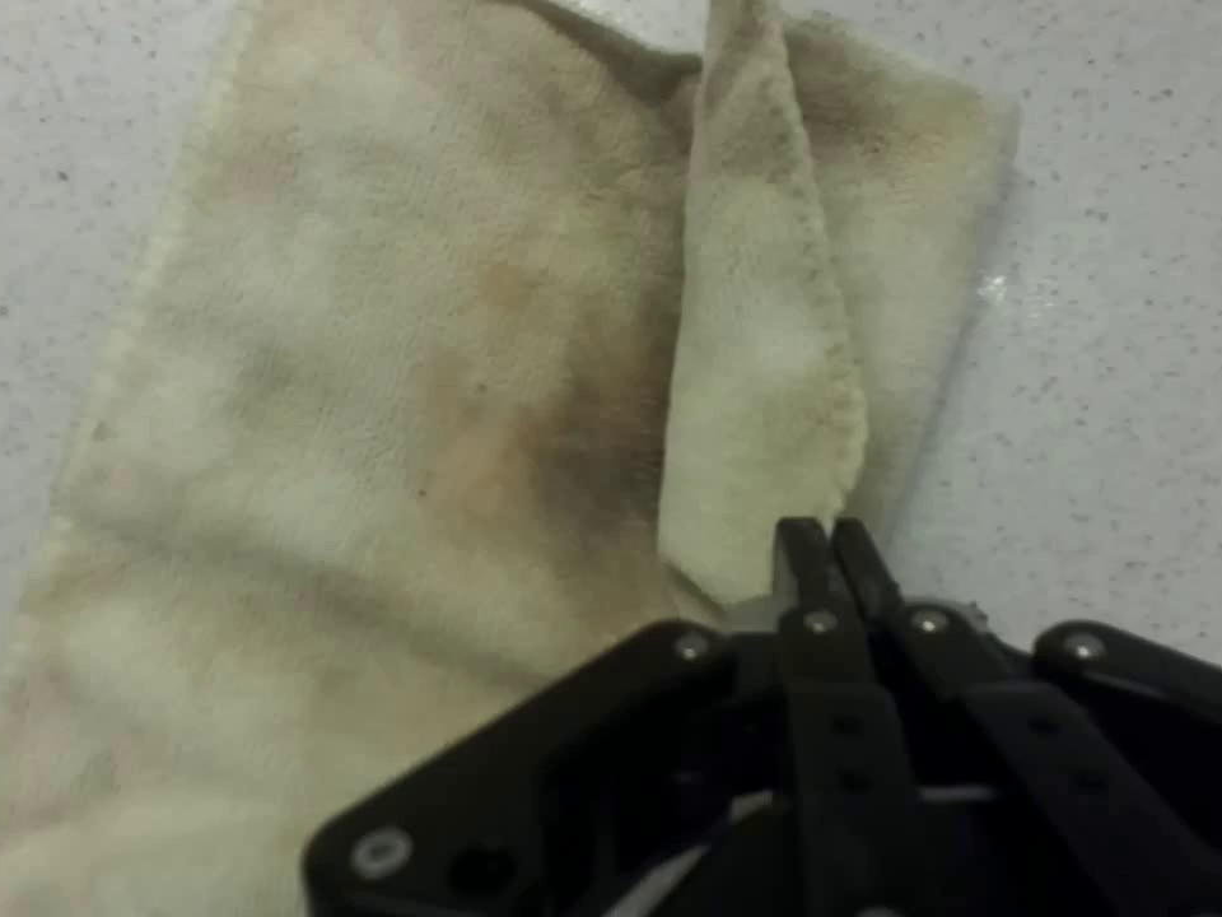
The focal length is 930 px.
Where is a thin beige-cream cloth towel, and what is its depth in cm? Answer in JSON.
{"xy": [535, 335], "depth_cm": 21.4}
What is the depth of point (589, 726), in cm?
10.4
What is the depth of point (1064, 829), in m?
0.082
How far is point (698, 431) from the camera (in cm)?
19.3
